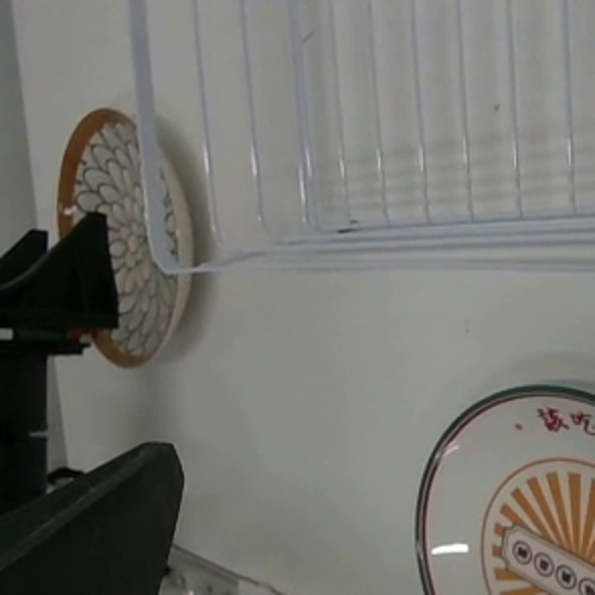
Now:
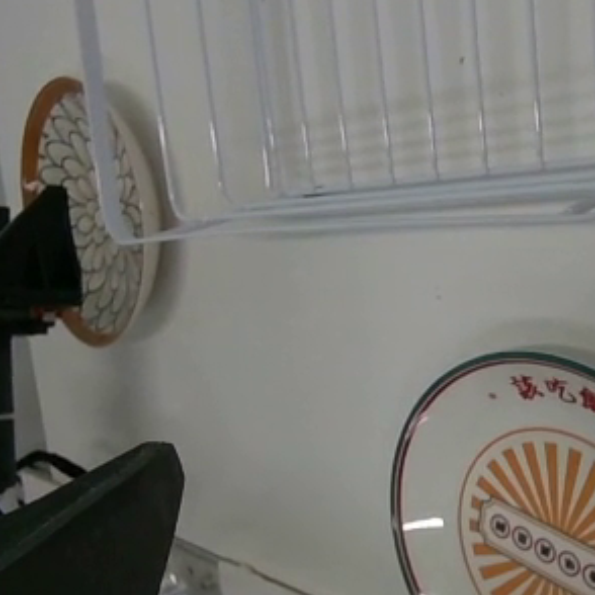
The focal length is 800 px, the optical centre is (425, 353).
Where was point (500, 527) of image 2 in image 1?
[522, 553]
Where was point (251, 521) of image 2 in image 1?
[274, 541]
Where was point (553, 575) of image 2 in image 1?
out of view
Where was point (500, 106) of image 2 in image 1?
[534, 153]
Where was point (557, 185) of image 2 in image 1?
[587, 229]
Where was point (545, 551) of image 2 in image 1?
[566, 578]
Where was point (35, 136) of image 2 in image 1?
[73, 163]
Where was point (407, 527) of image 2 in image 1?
[432, 552]
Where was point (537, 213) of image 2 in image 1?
[567, 254]
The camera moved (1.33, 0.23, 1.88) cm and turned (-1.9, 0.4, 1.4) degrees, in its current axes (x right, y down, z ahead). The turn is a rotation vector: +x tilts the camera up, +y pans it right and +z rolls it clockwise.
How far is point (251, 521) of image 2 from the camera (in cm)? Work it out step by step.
In image 1: (274, 541)
Lens distortion: small
Corrected for the turn = (274, 541) rotated by (1.9, -0.4, -1.4) degrees = (274, 517)
Shift in x = 274 - 251 = 23 px
Pixels from centre = 274 - 425 = -151 px
Depth = (focal length · move right - pixels from centre · move ahead) / shift = (800 · 1.33 - (-151) · 1.88) / 23 = (1064 - (-283.88)) / 23 = 1347.88 / 23 = 58.6 cm
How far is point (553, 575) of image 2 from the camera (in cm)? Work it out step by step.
In image 1: out of view, so can't triangulate
Depth ≈ 38.7 cm
